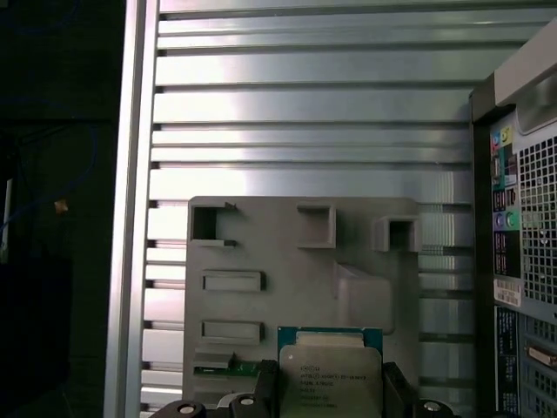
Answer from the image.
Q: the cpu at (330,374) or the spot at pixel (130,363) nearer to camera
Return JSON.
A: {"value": "cpu at (330,374)"}
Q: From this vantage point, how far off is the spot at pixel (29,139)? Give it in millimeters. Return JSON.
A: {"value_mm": 1251}
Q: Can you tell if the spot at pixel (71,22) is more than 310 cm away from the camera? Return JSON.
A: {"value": false}
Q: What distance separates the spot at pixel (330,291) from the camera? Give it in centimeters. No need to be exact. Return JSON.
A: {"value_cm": 32}
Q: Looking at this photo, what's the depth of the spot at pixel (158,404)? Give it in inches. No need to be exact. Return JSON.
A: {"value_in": 13}
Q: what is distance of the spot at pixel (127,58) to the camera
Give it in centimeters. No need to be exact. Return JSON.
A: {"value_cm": 36}
